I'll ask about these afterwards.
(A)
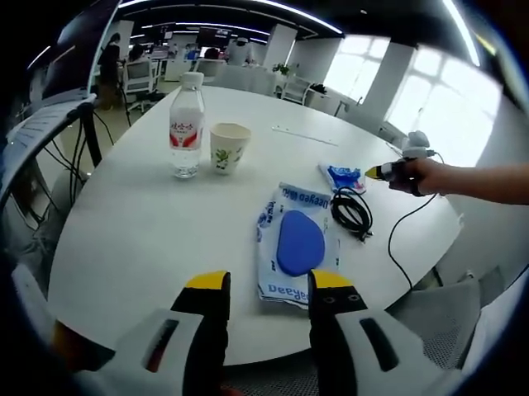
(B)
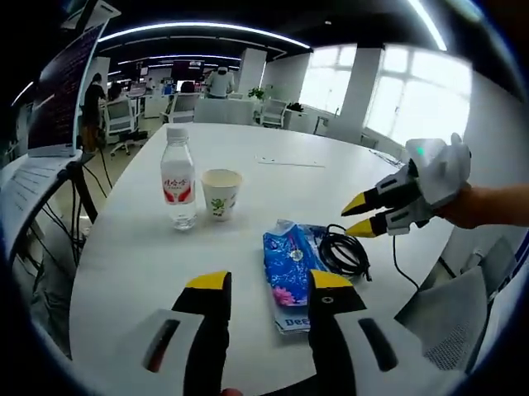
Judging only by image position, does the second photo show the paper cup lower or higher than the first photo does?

Lower

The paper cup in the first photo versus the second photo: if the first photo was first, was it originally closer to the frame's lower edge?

No

